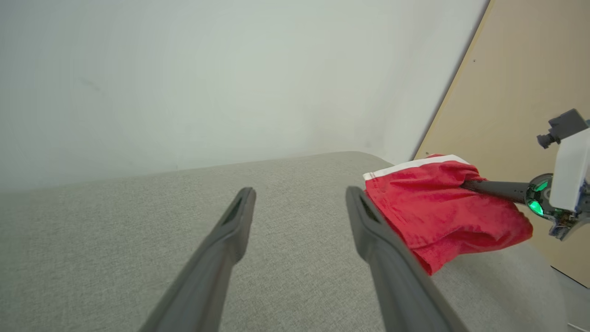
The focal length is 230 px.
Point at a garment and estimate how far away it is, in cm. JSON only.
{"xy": [451, 222], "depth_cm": 24.9}
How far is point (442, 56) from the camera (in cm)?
100.1
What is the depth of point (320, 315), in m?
0.18
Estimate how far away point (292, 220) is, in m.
0.27
